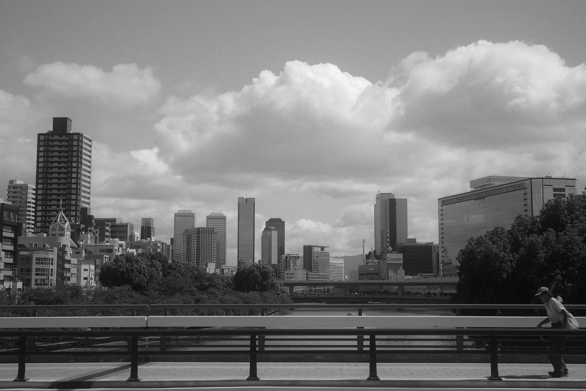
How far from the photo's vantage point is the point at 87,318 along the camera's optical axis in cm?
1889

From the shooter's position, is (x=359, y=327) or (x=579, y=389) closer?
(x=579, y=389)

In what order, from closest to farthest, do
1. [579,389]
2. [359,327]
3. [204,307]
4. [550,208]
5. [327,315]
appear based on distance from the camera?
1. [579,389]
2. [359,327]
3. [327,315]
4. [204,307]
5. [550,208]

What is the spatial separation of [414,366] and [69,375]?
8201 millimetres

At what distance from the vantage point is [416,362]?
17464 mm

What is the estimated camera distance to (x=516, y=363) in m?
17.7

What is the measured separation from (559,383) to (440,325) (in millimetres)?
7445

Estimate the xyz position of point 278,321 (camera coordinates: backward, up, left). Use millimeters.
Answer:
(-21466, -3890, 436)

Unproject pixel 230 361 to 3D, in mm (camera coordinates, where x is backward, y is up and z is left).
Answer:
(-17525, -4166, 1565)

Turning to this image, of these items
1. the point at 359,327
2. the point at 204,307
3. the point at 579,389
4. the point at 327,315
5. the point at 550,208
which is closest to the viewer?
the point at 579,389

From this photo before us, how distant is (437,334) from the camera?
51.5ft

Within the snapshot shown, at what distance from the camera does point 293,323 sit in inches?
851

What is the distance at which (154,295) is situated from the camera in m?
63.1

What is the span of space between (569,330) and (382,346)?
3.96m

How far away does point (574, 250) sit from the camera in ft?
153

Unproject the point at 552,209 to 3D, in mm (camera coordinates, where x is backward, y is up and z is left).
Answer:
(-54572, -1128, -20616)

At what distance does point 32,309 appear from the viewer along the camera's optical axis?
22.1 m

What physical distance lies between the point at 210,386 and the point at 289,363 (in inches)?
165

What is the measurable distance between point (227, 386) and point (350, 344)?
19.4 ft

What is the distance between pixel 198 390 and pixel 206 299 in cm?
4544

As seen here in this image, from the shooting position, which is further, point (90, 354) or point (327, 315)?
point (327, 315)

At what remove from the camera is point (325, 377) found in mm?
15052

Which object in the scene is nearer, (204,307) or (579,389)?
(579,389)
